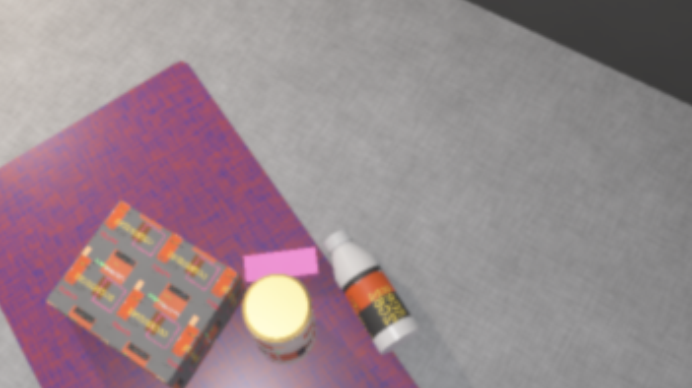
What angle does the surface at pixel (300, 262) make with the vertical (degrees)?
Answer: 89
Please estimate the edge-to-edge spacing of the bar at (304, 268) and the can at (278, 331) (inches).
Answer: 0.9
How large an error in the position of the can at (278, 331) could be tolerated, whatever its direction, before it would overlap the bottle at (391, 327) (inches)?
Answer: 1.6
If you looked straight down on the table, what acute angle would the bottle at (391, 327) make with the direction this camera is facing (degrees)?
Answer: 30
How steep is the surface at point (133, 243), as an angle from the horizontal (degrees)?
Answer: 0
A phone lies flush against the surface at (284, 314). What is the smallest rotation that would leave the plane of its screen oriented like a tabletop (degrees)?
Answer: 0
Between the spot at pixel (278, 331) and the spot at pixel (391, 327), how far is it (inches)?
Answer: 5.2
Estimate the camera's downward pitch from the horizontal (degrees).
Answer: 69
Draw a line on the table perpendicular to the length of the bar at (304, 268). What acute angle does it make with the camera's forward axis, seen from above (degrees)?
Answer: 8
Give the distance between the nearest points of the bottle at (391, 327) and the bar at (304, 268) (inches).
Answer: 0.4
